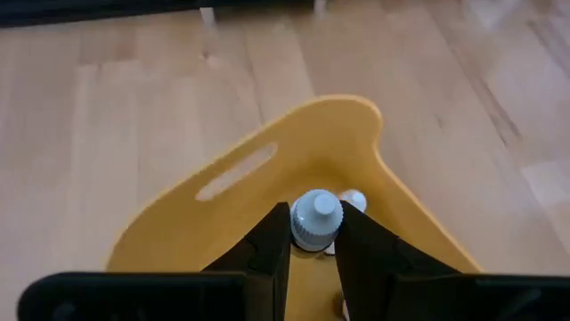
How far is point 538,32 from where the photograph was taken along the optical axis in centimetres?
28.8

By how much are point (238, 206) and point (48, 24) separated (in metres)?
0.249

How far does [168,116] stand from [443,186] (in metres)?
0.215

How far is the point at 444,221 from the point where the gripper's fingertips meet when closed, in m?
0.138

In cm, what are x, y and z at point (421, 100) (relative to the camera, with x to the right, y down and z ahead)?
(11.4, -5.4, 24.4)

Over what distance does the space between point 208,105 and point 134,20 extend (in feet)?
0.395

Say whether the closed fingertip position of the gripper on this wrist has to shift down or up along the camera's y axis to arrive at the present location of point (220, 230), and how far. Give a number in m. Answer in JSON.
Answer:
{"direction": "down", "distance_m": 0.021}

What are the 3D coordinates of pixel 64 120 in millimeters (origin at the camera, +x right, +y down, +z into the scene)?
(-169, -32, 216)

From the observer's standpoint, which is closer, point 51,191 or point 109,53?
point 51,191

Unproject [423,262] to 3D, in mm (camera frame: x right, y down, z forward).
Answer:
(29, 21, 61)

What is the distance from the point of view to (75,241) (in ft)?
0.597

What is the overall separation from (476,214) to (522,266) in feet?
0.136

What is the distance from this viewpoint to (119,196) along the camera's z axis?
195mm

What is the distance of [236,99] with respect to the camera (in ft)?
0.765

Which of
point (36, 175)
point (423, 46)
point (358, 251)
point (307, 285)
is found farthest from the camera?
point (423, 46)

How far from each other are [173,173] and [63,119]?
0.098 metres

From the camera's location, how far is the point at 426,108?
0.791 feet

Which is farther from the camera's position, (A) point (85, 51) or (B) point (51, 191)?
(A) point (85, 51)

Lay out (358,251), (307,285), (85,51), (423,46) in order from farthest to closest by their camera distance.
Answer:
(423,46) → (85,51) → (307,285) → (358,251)

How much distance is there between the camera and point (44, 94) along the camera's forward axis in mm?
224

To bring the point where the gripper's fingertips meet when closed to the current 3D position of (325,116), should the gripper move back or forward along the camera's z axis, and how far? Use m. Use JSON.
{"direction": "forward", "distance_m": 0.043}

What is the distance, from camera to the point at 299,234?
0.295ft

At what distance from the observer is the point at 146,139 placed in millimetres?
214

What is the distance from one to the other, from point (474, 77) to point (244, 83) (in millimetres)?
206

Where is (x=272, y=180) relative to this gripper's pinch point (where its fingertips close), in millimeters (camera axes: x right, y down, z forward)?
(-20, -9, 67)

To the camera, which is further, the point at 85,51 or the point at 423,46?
the point at 423,46

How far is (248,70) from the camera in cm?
24.6
